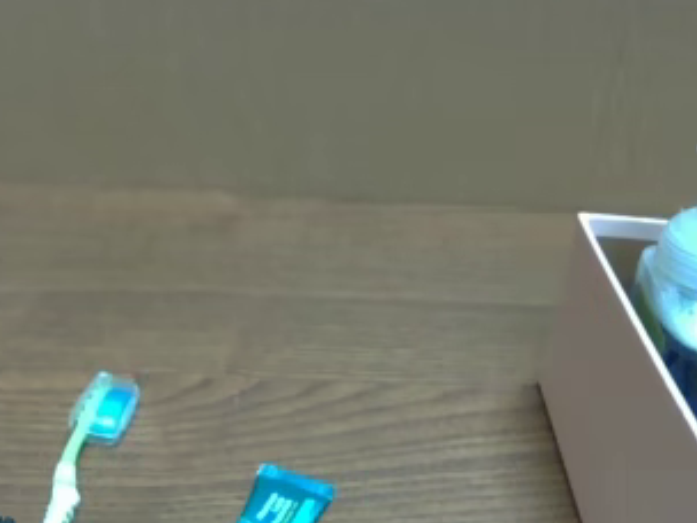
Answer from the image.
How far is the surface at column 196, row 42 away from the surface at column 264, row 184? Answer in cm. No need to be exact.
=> approximately 12 cm
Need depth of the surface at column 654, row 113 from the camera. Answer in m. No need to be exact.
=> approximately 0.59 m
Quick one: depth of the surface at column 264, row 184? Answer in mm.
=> approximately 617 mm
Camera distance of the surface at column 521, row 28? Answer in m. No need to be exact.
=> approximately 0.56 m
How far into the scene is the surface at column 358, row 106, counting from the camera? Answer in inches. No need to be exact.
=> approximately 23 in
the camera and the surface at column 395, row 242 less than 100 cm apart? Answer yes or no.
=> yes
